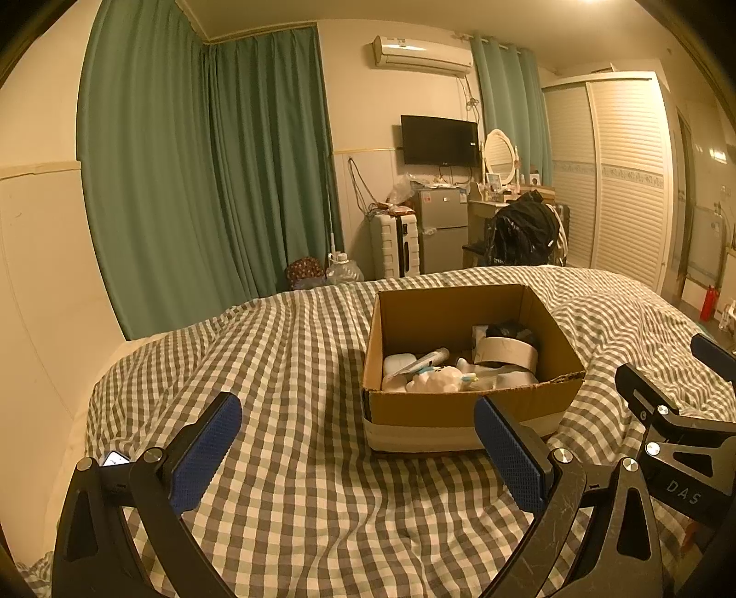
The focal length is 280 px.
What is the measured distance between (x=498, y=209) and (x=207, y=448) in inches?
91.05

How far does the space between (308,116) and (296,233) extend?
3.377 feet

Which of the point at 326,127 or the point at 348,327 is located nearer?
the point at 348,327

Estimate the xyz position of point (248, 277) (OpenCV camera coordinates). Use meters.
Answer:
(-0.903, -0.317, 2.232)

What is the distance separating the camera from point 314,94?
1.770 metres

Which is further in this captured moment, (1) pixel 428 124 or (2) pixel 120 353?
(1) pixel 428 124

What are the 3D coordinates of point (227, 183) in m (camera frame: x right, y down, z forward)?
(-1.014, -1.034, 1.883)

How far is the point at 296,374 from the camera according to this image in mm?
327

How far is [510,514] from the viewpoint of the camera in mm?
179

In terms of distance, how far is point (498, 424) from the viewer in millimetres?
86

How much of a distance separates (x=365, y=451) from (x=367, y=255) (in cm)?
219.5

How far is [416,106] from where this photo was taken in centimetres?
188.4

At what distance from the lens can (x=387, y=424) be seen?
0.797 feet

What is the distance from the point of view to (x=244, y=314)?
18.47 inches

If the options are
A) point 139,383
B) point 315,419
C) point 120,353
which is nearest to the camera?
point 315,419

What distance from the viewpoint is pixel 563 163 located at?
200.6 centimetres

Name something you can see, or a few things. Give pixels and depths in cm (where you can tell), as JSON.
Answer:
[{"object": "phone", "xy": [115, 459]}, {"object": "small fridge", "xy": [443, 229], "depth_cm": 198.4}, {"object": "checked bedspread", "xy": [294, 367], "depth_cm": 33.8}, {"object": "suitcase", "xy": [395, 245], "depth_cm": 193.9}, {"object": "open cardboard box", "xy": [465, 405], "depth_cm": 21.8}, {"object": "small white plush", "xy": [437, 379], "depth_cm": 29.5}]

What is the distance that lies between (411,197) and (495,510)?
2106 millimetres
